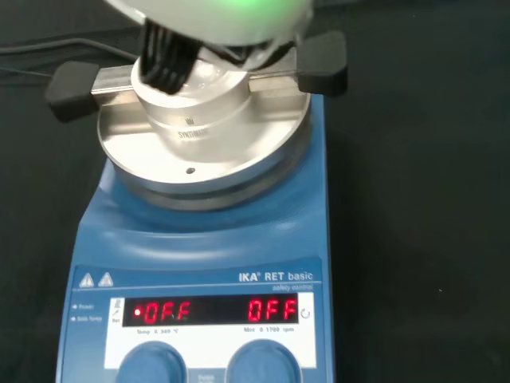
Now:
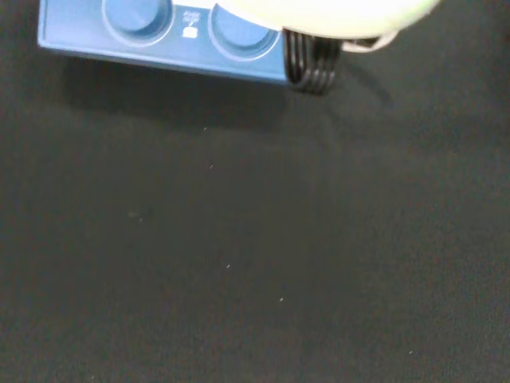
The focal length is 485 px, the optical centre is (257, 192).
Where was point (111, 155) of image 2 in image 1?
out of view
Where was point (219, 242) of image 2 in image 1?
out of view
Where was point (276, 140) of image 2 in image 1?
out of view
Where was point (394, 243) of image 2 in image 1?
out of view
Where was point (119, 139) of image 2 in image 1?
out of view
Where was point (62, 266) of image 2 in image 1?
out of view
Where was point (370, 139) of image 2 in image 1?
out of view
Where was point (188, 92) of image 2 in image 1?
out of view
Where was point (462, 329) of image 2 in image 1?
out of view
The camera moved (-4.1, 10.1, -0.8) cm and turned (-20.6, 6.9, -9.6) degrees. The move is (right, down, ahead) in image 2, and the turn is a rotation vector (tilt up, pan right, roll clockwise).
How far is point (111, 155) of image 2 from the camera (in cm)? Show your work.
Match in image 1: out of view, so can't triangulate
Depth by eye ~ 30.1 cm
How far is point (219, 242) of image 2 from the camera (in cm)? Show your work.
Match in image 1: out of view, so can't triangulate
Depth by eye ~ 29.0 cm
